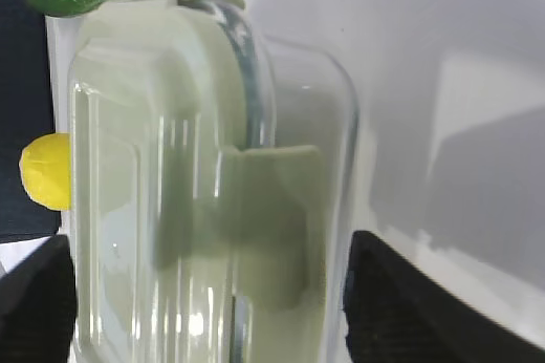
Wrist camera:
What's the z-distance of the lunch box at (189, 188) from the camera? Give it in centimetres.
11.6 centimetres
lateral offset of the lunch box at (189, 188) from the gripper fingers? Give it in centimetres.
Left: 0.4 centimetres
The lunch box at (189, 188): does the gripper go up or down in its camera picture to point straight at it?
Up
